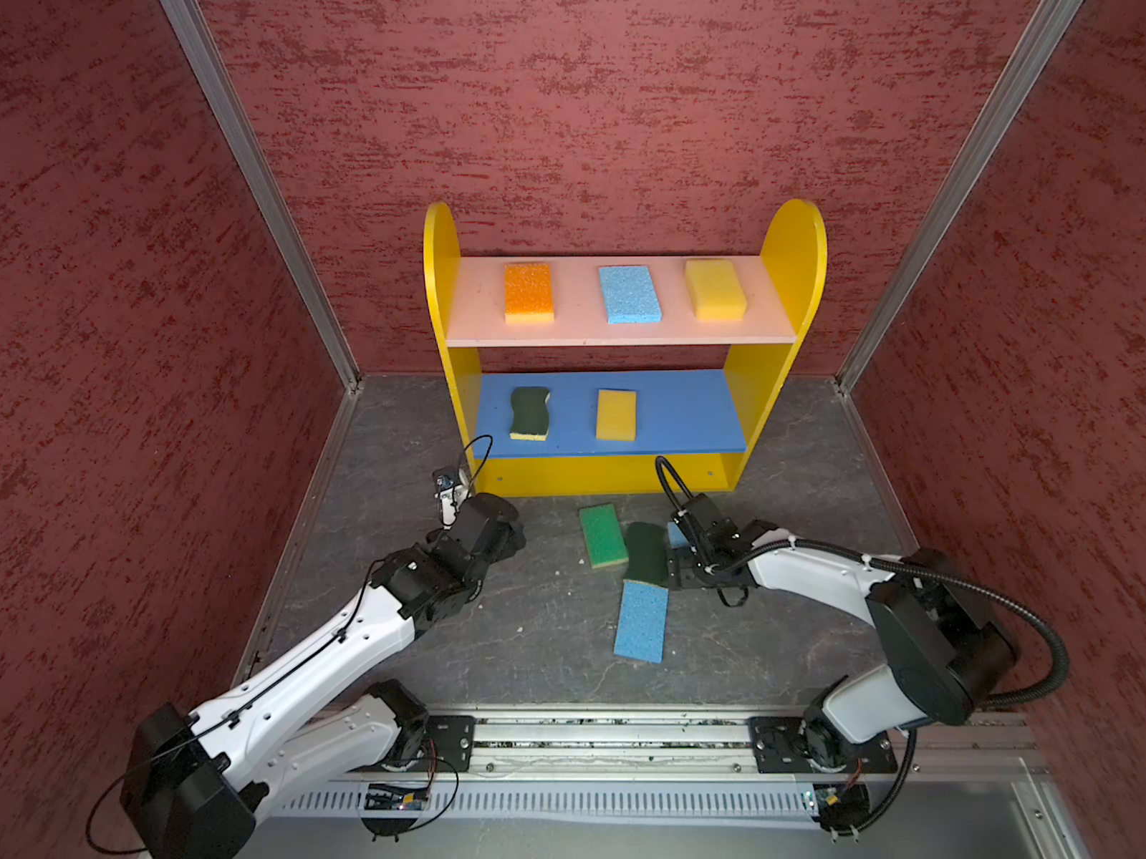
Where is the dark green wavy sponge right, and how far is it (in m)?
(645, 542), 0.958 m
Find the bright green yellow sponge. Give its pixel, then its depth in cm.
(607, 542), 95.0 cm
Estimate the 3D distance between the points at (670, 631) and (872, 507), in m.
0.49
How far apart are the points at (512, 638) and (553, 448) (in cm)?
32.8
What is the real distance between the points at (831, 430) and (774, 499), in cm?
24.6
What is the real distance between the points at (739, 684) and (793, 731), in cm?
9.4
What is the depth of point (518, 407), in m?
0.96
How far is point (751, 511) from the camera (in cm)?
101.1
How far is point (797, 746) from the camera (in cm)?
75.2
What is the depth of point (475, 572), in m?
0.59
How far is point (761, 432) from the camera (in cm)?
89.0
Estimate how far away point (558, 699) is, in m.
0.80
